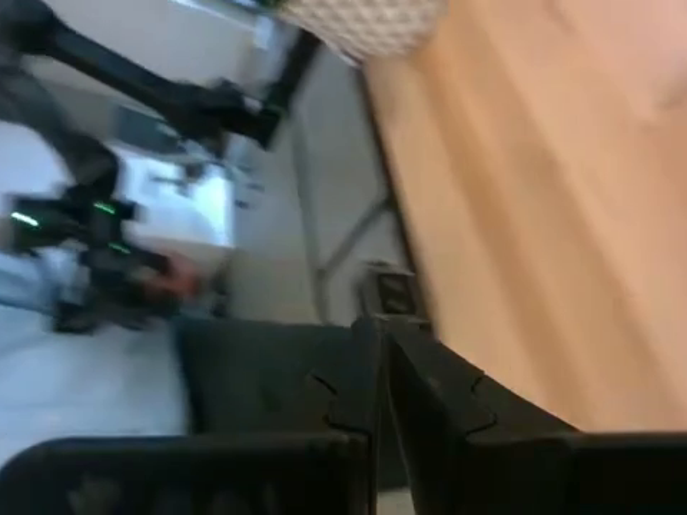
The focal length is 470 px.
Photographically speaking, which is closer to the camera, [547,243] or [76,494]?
[76,494]

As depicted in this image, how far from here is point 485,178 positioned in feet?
1.074

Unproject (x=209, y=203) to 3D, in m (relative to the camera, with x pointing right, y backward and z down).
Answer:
(-1.125, -3.952, -0.452)

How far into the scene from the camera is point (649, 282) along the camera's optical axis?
0.221 meters

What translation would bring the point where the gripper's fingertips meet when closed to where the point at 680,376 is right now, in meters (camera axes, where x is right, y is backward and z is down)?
(0.141, -0.098, 0.036)

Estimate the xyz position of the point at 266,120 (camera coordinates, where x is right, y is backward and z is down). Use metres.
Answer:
(-0.124, -0.762, -0.222)

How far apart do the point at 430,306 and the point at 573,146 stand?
0.503 ft

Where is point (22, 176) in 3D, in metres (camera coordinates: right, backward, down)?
(-2.126, -3.095, -0.535)

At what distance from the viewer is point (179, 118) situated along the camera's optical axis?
694 millimetres

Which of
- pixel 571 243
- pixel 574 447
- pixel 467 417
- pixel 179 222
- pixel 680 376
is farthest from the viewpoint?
pixel 179 222

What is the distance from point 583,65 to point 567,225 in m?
0.094

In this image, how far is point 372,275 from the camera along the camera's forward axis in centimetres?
35.8

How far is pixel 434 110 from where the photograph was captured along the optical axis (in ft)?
1.290

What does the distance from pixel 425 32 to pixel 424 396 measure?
41.8cm

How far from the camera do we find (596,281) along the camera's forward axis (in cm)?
24.5

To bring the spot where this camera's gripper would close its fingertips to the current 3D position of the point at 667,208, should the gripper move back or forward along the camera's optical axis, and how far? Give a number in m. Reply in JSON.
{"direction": "forward", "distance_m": 0.108}

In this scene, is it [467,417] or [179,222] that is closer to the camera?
[467,417]

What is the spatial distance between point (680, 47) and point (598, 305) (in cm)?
13.1

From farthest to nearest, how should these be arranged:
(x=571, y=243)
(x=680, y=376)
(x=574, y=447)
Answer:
(x=571, y=243), (x=680, y=376), (x=574, y=447)

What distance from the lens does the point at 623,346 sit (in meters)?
0.228

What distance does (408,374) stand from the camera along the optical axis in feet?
0.267

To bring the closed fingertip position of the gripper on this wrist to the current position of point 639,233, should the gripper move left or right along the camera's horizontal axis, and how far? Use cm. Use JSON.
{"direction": "right", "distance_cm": 13.5}

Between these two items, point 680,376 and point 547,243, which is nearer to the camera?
point 680,376

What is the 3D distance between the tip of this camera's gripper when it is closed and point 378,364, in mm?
27

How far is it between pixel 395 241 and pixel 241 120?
45.0 centimetres

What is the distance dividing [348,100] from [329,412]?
0.529m

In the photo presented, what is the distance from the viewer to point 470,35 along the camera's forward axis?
36.3cm
